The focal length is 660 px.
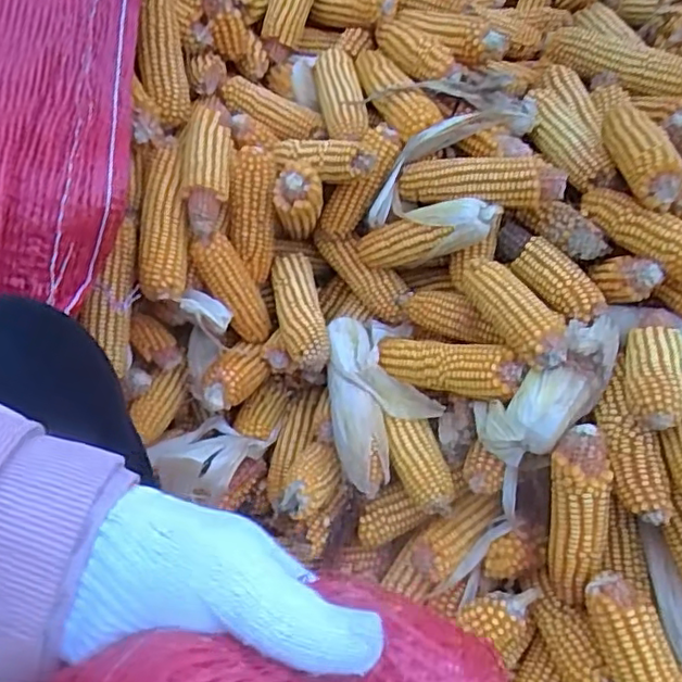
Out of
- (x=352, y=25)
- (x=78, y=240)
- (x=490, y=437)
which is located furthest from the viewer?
(x=352, y=25)

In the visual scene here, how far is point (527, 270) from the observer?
2.020 feet

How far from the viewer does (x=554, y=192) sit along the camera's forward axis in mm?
597

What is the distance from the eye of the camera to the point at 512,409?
0.54m

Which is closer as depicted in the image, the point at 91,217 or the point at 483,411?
the point at 91,217

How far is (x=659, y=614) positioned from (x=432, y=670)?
1.273 ft

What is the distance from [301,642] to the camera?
0.21 m

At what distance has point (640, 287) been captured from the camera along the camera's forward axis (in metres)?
0.58

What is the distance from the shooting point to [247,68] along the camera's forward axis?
704mm

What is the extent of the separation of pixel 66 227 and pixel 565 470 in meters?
0.42

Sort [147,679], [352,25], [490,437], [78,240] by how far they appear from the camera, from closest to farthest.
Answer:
[147,679] → [78,240] → [490,437] → [352,25]

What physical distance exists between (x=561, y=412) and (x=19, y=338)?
38.9cm

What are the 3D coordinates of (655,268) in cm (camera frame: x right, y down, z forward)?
(26.9, -6.2, 56.1)

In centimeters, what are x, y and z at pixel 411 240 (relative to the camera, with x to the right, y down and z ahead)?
(6.6, -9.4, 61.6)

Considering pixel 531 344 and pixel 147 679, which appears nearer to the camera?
pixel 147 679

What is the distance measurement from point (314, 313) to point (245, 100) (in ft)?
0.77

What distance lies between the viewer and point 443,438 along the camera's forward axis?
0.61 meters

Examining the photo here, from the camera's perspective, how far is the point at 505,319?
55.8cm

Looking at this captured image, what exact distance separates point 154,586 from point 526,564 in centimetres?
44.1

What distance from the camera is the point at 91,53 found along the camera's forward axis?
535 mm

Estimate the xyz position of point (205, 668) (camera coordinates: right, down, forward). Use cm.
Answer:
(-4.1, 10.0, 20.0)

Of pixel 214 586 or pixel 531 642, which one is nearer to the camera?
pixel 214 586

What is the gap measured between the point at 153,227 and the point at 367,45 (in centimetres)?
31.8
